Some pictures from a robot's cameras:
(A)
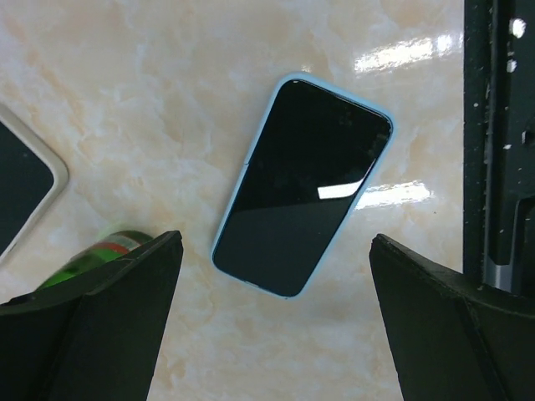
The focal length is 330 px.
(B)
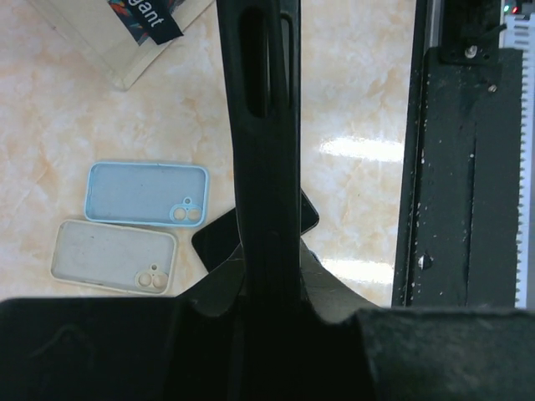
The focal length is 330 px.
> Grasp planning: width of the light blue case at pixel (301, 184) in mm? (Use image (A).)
73 mm
